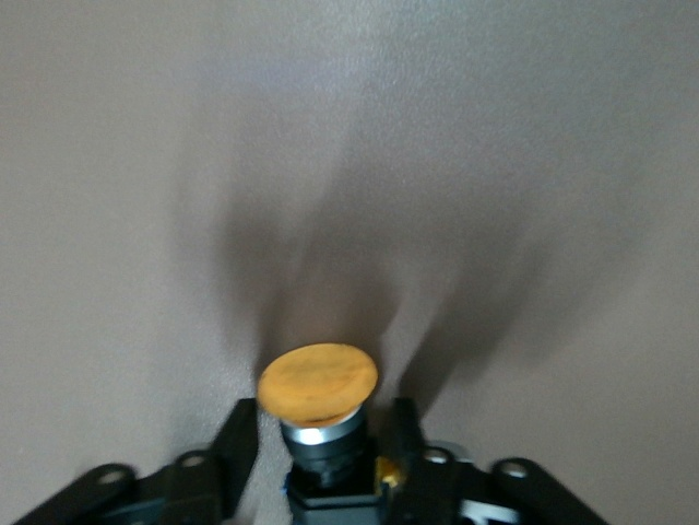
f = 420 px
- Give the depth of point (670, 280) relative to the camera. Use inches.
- It's 5.5 in away.
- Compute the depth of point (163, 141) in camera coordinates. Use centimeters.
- Close to 14.1 cm.
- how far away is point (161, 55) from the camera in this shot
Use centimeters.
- It's 13.4 cm away.
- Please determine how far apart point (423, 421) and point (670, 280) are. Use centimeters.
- Roughly 9.8 cm.
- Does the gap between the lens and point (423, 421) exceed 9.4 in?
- nope
